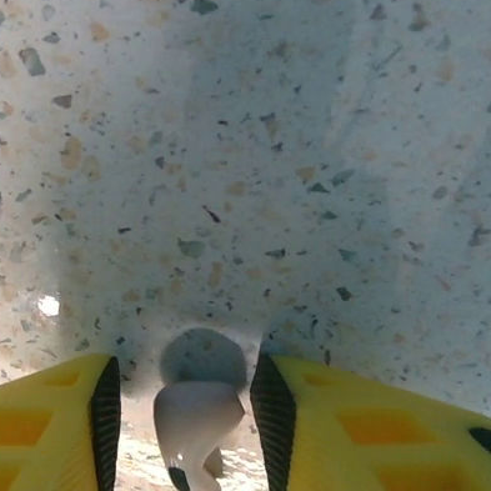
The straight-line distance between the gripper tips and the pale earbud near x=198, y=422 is 1cm.
